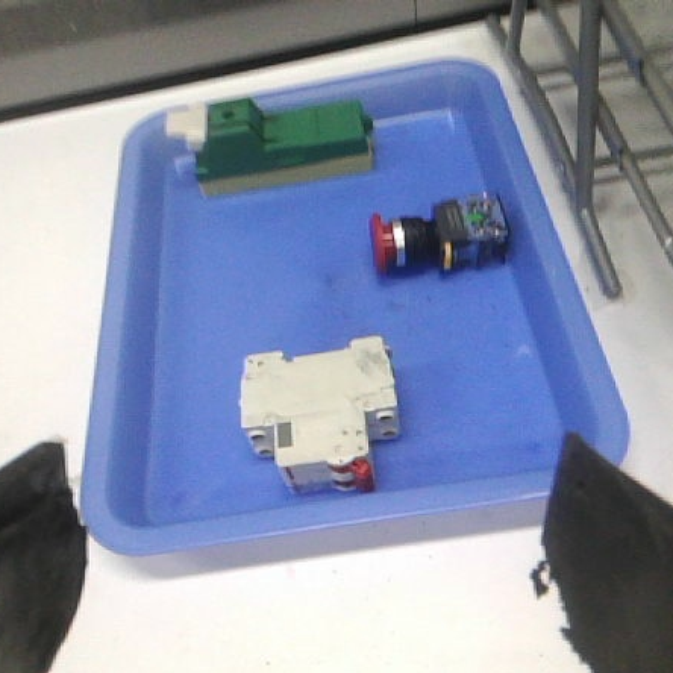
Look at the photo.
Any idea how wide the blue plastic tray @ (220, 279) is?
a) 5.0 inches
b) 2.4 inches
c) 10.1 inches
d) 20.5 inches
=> c)
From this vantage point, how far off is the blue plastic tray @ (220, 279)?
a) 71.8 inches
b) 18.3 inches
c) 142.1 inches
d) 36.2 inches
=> b)
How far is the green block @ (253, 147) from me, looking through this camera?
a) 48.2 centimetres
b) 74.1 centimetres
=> a)
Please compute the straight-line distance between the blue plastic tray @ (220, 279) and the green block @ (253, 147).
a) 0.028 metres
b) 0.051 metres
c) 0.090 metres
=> c)
